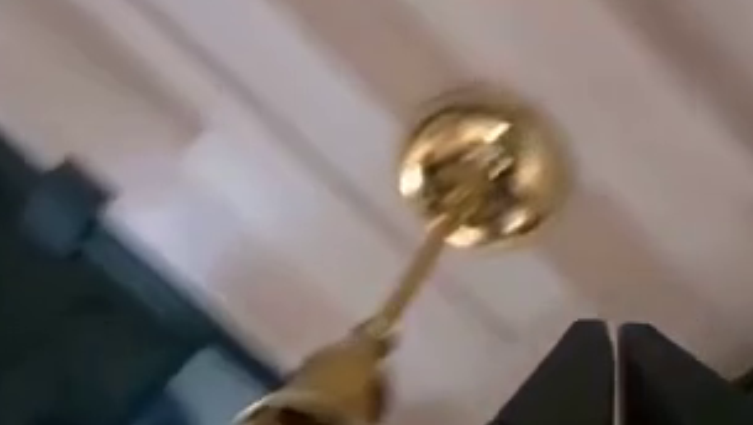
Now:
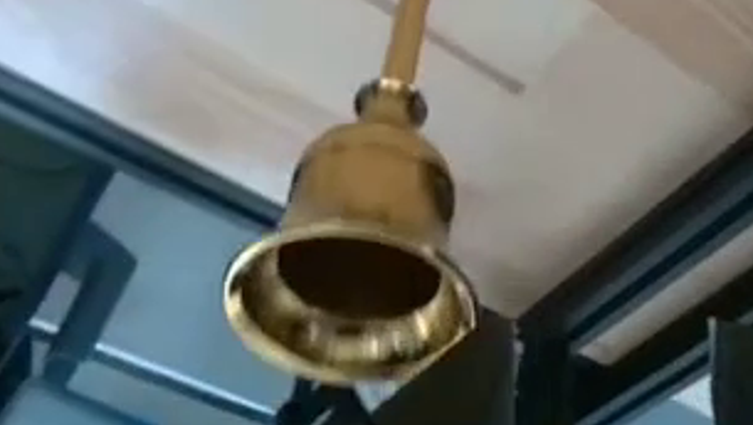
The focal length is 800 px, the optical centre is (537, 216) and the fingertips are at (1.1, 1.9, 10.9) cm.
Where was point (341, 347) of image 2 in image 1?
out of view
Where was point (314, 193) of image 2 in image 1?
[307, 383]
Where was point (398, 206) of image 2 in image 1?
[346, 405]
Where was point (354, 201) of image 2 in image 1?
[325, 393]
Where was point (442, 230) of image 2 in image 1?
out of view
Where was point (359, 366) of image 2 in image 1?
out of view
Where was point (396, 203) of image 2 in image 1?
[345, 403]
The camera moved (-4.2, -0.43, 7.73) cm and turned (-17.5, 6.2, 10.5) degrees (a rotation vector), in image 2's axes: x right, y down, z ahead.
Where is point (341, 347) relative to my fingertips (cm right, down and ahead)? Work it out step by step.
Same point in image 1: out of view, so can't triangulate
Estimated depth ≈ 12.9 cm
Right of the camera = (x − centre x) × depth / focal length = (341 − 537) × 12.9 / 800 = -3.2 cm
Down from the camera = (y − centre y) × depth / focal length = (347 − 216) × 12.9 / 800 = 2.1 cm
Offset = (right, down, depth) − fingertips = (-3.2, 2.1, 12.9) − (1.1, 1.9, 10.9) = (-4.3, 0.2, 2.0) cm
Between the fingers? no
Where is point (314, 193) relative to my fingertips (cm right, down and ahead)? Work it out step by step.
Same point in image 1: (307, 383)
Lens distortion: small
Corrected for the turn = (307, 383) rotated by (17.5, -6.2, -10.5) degrees = (230, 186)
Shift in x = 230 − 314 = -84 px
Pixels from centre = 230 − 537 = -307 px
Depth = (focal length × move right − pixels from centre × move ahead) / shift = (800 × (-4.2) − (-307) × 7.73) / (-84) = (-3360 − (-2373.11)) / (-84) = -986.89 / (-84) = 11.7 cm
Right of the camera = (x − centre x) × depth / focal length = (314 − 537) × 11.7 / 800 = -3.3 cm
Down from the camera = (y − centre y) × depth / focal length = (193 − 216) × 11.7 / 800 = -0.3 cm
Offset = (right, down, depth) − fingertips = (-3.3, -0.3, 11.7) − (1.1, 1.9, 10.9) = (-4.4, -2.2, 0.8) cm
Between the fingers? no
